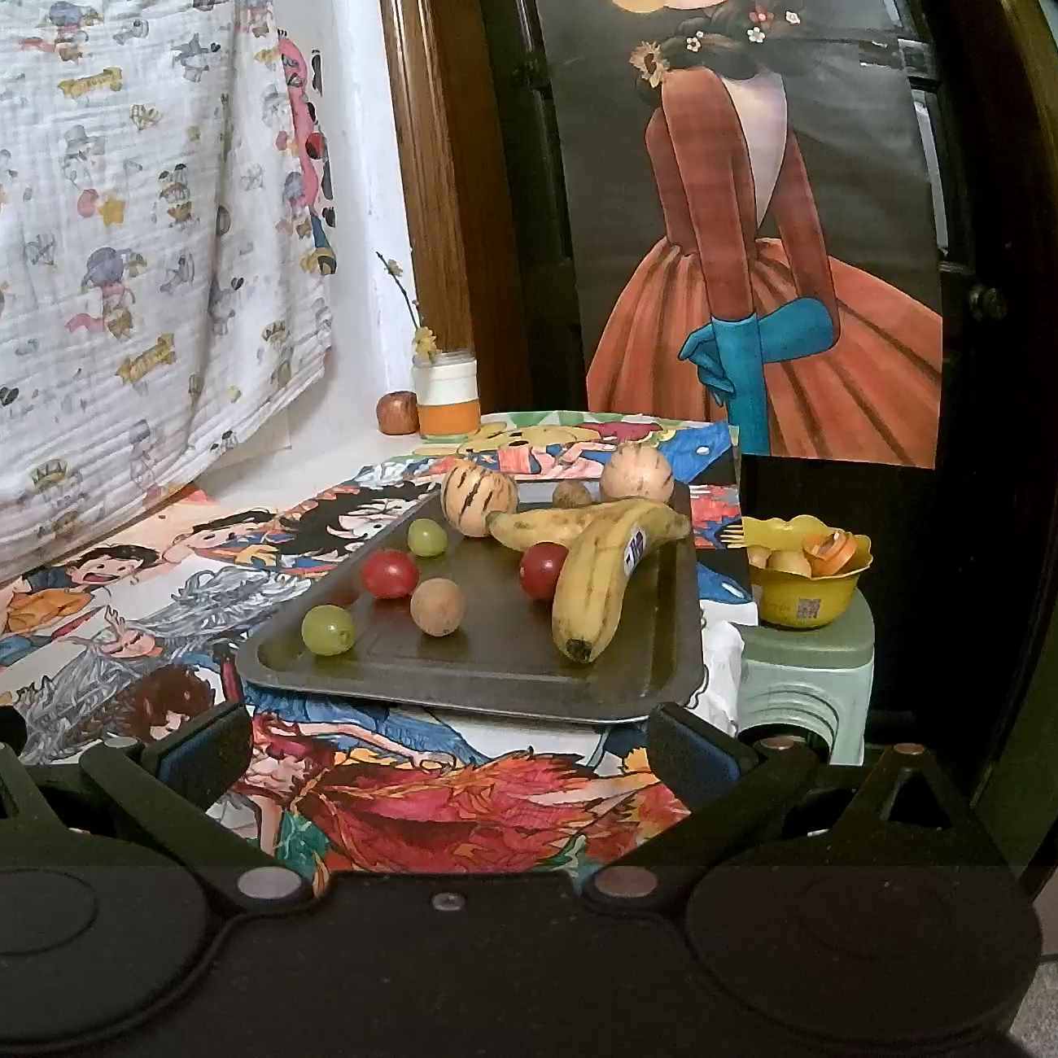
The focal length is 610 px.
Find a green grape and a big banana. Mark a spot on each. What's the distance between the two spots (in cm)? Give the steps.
Green grape: pixel (326, 626), depth: about 28.0 cm
Big banana: pixel (602, 560), depth: about 26.4 cm
Offset across the image: about 12.9 cm
Depth offset = 28.0 - 26.4 = 1.6 cm
Distance = sqrt(offset across the image^2 + depth offset^2) = sqrt(12.9^2 + 1.6^2) = 13.0 cm
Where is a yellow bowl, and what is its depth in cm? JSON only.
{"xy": [792, 601], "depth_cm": 67.3}
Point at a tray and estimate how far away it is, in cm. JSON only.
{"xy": [498, 666], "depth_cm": 26.1}
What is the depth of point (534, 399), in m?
1.007
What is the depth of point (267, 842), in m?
0.176
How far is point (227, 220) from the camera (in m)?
0.549
